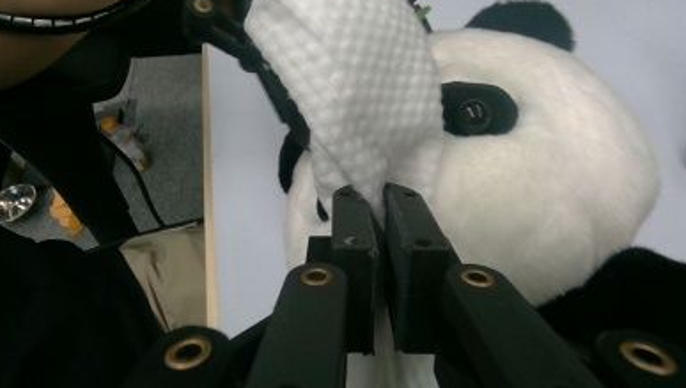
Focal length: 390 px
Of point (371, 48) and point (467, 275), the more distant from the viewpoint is point (371, 48).
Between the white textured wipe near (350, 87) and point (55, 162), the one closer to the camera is the white textured wipe near (350, 87).
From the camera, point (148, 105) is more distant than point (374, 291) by 51.1 inches.
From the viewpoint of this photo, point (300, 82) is 3.7 inches away.
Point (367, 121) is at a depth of 3.8 inches.
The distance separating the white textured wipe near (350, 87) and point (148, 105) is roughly 58.9 inches.
